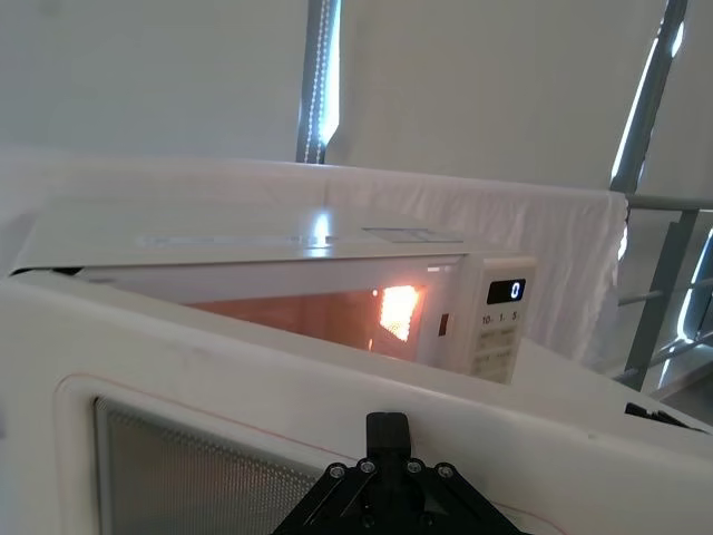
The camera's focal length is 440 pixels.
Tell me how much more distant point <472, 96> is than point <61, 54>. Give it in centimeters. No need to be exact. 45
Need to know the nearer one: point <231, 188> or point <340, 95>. point <231, 188>
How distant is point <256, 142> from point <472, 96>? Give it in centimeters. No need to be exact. 57
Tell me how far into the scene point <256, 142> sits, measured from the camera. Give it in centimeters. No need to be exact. 85
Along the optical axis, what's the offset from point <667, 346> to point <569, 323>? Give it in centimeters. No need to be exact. -78
